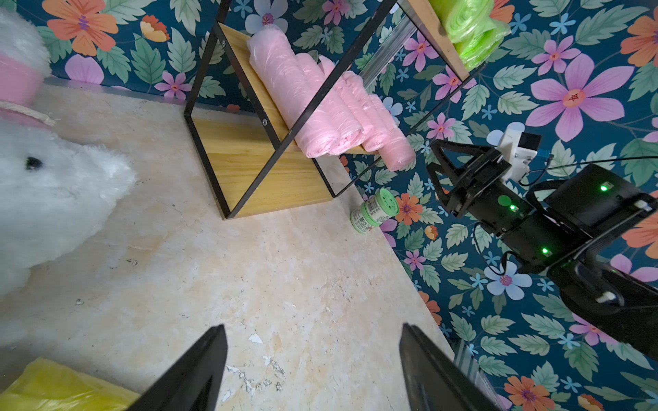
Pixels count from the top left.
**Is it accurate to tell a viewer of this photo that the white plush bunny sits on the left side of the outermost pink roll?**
Yes

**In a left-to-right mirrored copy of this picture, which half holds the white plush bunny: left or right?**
Right

